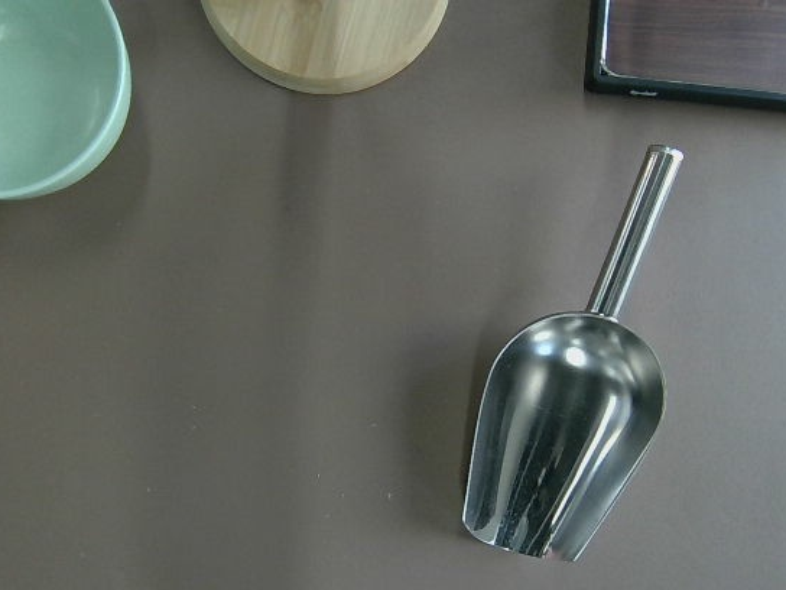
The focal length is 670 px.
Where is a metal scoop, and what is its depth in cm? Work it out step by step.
Pixel: (572, 398)
Edge pixels: (534, 322), (664, 389)
Apparent span = √((664 - 534)² + (389 - 322)²) = 146 px
True span ≈ 8.0 cm
Depth = focal length · true span / apparent span = 670 · 8.0 / 146 = 36.7 cm
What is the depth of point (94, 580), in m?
0.387
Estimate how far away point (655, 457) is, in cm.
40.1
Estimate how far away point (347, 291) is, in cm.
39.4
